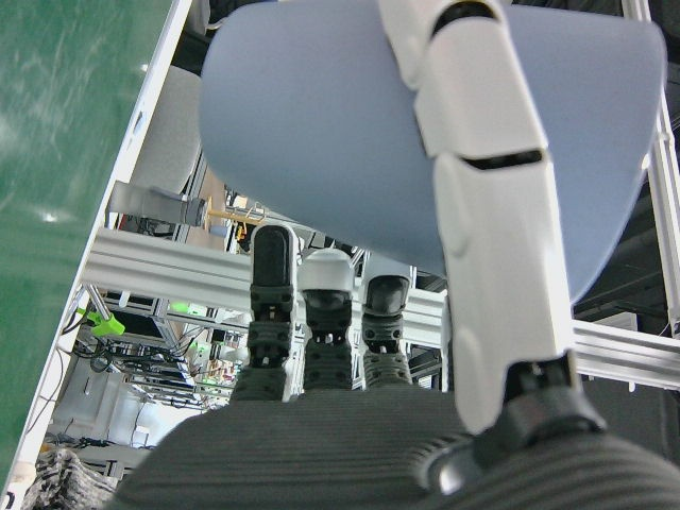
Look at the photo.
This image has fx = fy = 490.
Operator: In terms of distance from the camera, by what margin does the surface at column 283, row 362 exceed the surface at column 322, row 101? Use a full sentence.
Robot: The depth of the surface at column 283, row 362 exceeds that of the surface at column 322, row 101 by 2.4 inches.
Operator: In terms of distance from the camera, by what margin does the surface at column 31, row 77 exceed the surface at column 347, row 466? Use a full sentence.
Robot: The depth of the surface at column 31, row 77 exceeds that of the surface at column 347, row 466 by 5.0 inches.
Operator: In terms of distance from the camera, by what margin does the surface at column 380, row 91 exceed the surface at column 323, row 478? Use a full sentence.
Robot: The depth of the surface at column 380, row 91 exceeds that of the surface at column 323, row 478 by 0.9 inches.
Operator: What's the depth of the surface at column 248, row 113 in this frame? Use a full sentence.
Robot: The surface at column 248, row 113 sits 6.4 inches from the camera.
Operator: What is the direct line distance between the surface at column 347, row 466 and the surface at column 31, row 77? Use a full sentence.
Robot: Measured point to point, the surface at column 347, row 466 and the surface at column 31, row 77 are 9.2 inches apart.
